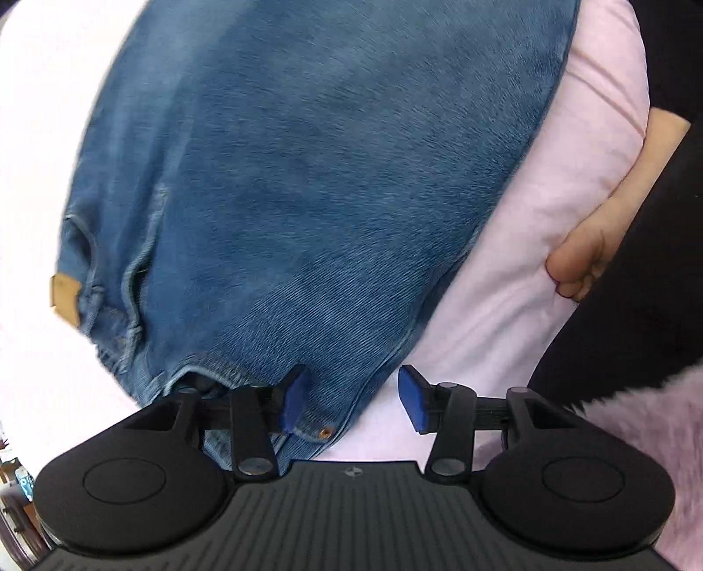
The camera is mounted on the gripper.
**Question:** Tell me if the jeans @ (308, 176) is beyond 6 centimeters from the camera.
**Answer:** yes

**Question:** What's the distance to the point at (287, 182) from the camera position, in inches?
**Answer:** 5.9 inches

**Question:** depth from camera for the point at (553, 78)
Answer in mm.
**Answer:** 108 millimeters

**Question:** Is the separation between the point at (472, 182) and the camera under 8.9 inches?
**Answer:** yes

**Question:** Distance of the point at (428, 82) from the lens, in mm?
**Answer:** 124 millimeters

